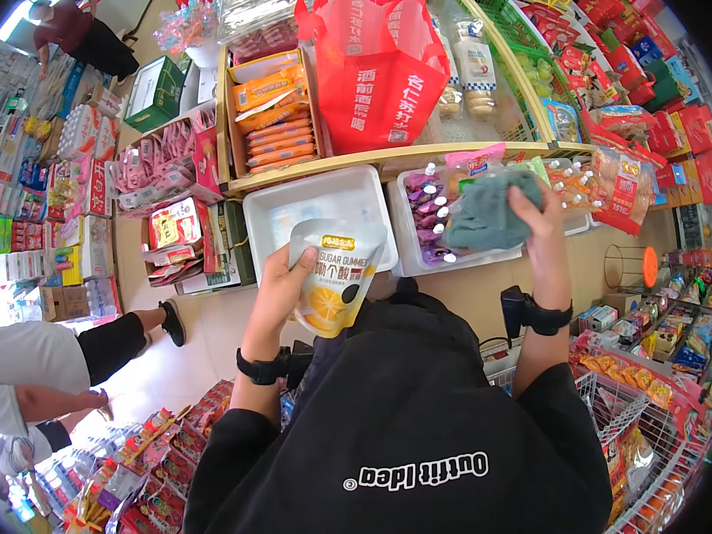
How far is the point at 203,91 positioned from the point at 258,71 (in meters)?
0.287

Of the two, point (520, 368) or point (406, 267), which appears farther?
point (406, 267)

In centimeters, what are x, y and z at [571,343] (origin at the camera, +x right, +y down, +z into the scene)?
(93.4, 32.9, 87.3)

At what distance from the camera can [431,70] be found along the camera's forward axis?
331 millimetres

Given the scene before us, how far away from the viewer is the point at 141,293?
1.203 meters

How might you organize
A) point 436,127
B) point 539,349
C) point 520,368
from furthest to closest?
point 436,127
point 520,368
point 539,349

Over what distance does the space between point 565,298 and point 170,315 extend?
62.93 inches

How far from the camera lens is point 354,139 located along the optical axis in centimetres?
60.2

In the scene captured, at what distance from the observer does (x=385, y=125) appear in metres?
0.537

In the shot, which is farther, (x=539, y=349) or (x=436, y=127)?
(x=436, y=127)

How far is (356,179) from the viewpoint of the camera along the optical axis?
24.05 inches

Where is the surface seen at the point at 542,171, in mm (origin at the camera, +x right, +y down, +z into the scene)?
(423, -212, 486)

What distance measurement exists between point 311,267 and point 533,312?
0.958 ft

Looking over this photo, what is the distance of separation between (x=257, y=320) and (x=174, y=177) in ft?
1.135

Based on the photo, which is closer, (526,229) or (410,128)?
(526,229)

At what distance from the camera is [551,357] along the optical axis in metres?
0.276

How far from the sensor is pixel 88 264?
979 mm

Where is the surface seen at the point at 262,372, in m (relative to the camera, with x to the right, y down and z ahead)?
(-0.116, 0.133, 0.312)

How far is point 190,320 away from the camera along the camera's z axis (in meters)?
1.259

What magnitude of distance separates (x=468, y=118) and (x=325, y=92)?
475mm

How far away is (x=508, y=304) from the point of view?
316mm

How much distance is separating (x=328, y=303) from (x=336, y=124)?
43.6 centimetres

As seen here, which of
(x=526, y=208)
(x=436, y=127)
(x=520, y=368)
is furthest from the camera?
(x=436, y=127)
